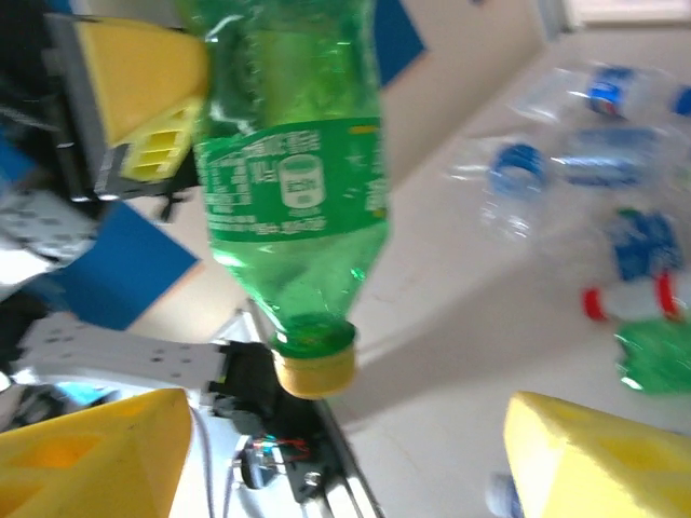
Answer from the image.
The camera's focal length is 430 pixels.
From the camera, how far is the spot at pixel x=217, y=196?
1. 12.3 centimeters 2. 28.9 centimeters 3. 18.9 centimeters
1. 12.3 centimeters
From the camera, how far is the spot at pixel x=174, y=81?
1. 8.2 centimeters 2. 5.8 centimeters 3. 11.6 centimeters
3. 11.6 centimeters
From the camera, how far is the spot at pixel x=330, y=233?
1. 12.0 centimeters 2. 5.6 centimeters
1. 12.0 centimeters
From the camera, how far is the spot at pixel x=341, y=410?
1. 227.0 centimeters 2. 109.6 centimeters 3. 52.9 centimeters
3. 52.9 centimeters
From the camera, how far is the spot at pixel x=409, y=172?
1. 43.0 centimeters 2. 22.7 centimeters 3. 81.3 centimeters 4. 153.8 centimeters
3. 81.3 centimeters
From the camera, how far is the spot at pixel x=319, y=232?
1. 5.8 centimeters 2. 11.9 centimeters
2. 11.9 centimeters
